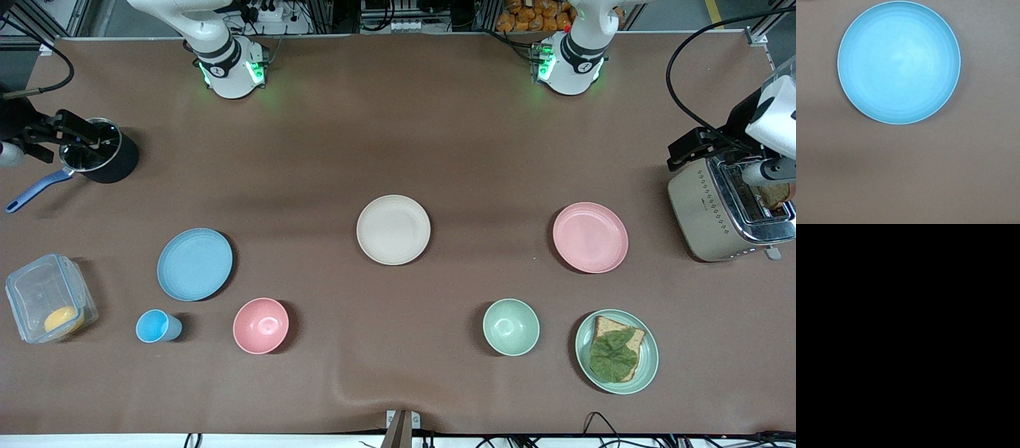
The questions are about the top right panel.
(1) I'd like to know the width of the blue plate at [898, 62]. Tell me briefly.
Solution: It's about 8.1 in across.
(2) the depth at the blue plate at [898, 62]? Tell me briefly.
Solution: Its depth is about 23.0 in.
